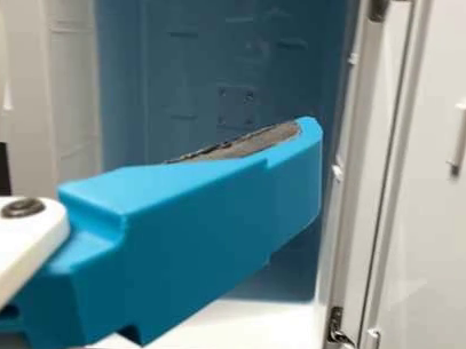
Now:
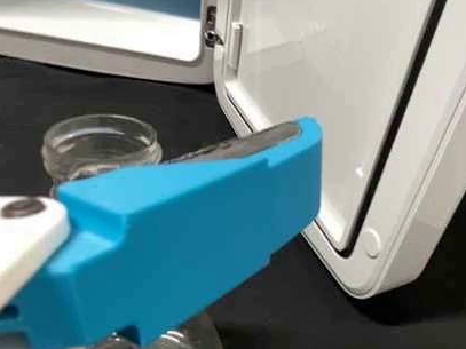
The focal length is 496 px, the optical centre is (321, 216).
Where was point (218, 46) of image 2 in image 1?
[346, 345]
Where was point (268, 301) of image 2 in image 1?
out of view
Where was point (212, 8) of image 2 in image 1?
[338, 308]
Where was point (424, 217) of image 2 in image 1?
out of view
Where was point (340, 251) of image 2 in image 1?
out of view
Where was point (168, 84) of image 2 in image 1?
out of view
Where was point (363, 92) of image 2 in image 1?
out of view
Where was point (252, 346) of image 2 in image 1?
out of view
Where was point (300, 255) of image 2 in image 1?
out of view
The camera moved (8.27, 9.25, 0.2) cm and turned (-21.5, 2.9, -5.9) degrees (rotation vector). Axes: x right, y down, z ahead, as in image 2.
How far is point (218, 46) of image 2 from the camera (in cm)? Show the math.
Match in image 1: (346, 345)
Lens distortion: small
Without the rotation = (346, 345) rotated by (21.5, -2.9, 5.9) degrees = (317, 157)
Shift in y = 157 - 46 = 111 px
Pixels from centre = 157 - 216 = -59 px
Depth = (focal length * move down - pixels from centre * move ahead) / shift = (496 * 9.25 - (-59) * 0.2) / 111 = (4588 - (-11.8)) / 111 = 4599.8 / 111 = 41.4 cm
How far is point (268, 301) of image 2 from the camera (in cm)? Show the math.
Match in image 1: out of view, so can't triangulate
Estimated depth ~ 28.9 cm
